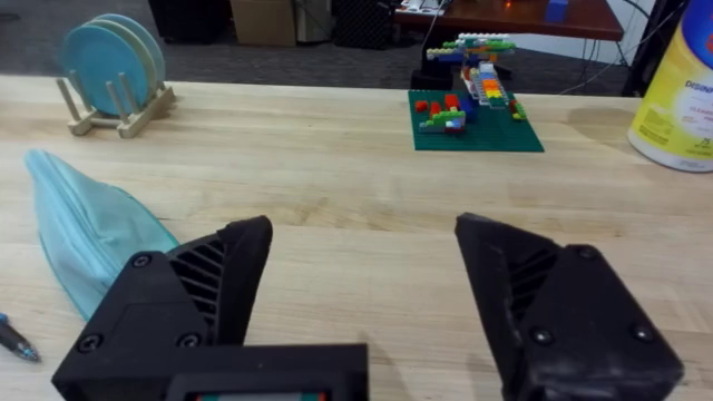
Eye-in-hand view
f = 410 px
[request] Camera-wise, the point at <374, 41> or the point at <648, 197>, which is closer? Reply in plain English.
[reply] I'd say the point at <648, 197>.
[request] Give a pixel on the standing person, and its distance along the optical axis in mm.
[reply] I don't see any standing person in this image.
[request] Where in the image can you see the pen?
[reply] <13, 339>
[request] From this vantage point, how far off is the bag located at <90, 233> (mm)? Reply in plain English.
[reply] It's about 272 mm away.
